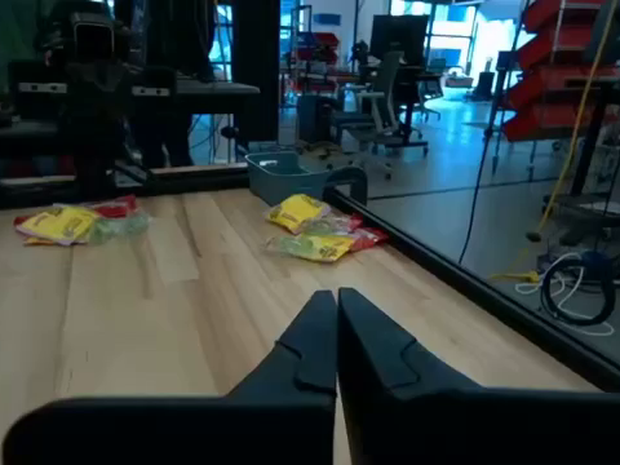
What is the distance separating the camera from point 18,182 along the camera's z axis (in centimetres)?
69.1

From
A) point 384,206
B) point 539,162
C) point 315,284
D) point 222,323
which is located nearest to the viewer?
point 222,323

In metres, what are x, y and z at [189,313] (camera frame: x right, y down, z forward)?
(-0.115, 0.077, 0.392)

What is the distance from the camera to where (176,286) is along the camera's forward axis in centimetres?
43.6

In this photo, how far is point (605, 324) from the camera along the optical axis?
195.1cm

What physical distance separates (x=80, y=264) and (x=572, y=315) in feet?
6.992

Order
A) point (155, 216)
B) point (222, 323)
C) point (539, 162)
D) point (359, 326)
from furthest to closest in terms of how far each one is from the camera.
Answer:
point (539, 162) → point (155, 216) → point (222, 323) → point (359, 326)

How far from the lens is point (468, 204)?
343.4 cm

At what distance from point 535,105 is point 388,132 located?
49.83 inches

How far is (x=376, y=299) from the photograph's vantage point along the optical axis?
43.8 cm

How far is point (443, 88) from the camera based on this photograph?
5.091m

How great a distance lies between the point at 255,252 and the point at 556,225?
125.67 inches

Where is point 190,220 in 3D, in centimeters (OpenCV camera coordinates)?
(-17.7, -1.8, 60.9)

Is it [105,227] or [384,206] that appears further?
[384,206]

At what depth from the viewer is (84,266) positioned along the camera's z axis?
1.520 feet

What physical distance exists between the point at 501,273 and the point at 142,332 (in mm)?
2356

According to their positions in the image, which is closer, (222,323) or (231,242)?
(222,323)

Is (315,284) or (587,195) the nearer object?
(315,284)

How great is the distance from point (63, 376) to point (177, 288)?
14.6 centimetres

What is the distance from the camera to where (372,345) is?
0.073 m

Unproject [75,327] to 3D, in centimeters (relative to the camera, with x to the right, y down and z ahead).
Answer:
(-21.0, 8.5, 36.0)

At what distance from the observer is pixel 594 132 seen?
123.91 inches

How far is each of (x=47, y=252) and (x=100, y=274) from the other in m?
0.101
